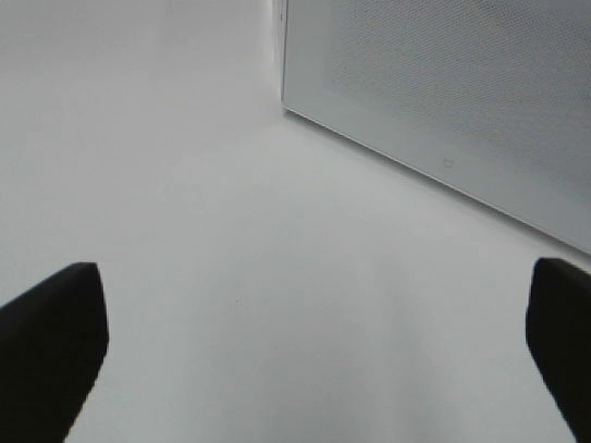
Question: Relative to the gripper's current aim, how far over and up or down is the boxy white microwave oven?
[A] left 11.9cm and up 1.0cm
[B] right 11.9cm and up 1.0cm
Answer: [B] right 11.9cm and up 1.0cm

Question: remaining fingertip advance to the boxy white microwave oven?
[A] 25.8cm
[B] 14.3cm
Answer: [A] 25.8cm

